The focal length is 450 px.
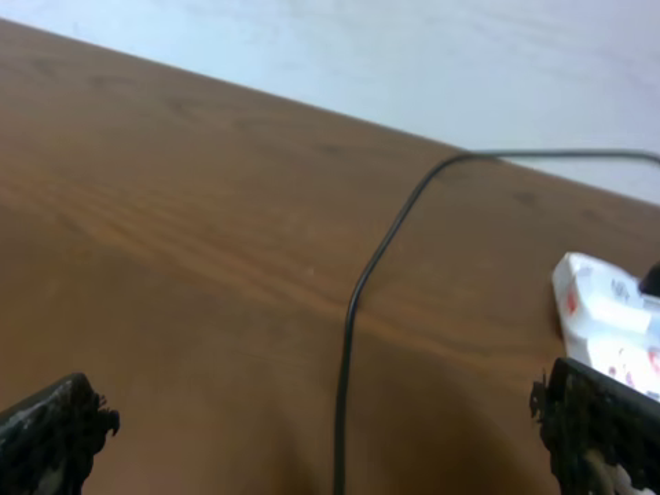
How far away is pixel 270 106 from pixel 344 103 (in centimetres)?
9.8

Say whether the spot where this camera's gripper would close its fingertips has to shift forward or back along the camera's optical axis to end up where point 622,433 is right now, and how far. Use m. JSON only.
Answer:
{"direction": "back", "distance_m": 0.022}

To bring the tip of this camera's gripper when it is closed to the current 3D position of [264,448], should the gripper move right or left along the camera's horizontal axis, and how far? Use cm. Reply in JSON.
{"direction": "left", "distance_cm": 3.1}

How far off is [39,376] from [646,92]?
62.2 centimetres

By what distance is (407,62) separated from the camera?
541mm

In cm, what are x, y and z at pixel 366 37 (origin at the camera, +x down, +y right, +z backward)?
(-25.2, 4.3, -53.5)

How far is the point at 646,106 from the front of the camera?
50.7 cm

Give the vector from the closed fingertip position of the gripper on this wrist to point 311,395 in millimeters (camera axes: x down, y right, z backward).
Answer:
(56, -7, -177)

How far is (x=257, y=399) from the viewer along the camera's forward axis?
10.38 inches

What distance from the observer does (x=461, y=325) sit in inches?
13.42

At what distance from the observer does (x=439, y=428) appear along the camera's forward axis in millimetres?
272

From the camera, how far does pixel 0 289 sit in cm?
28.6

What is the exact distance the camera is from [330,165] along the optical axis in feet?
1.599

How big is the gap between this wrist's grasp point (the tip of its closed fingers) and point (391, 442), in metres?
0.187

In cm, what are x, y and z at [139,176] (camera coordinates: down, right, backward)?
(-6.7, -17.9, -40.9)

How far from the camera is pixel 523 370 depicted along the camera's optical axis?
1.043ft

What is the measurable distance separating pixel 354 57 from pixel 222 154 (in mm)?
217

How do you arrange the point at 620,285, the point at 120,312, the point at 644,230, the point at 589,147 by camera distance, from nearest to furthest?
1. the point at 120,312
2. the point at 620,285
3. the point at 644,230
4. the point at 589,147

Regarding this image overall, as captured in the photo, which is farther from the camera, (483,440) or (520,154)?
(520,154)

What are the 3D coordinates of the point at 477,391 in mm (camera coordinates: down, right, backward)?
(95, 97, -298)

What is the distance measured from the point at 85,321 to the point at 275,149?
281mm

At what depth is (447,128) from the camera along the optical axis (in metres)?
0.575

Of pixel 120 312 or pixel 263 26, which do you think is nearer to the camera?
pixel 120 312

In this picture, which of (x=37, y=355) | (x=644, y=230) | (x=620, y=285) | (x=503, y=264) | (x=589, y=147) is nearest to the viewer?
(x=37, y=355)

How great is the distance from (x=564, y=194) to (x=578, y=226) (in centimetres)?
6.5

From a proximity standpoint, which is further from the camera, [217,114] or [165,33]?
[165,33]

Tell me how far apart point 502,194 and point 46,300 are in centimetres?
45.0
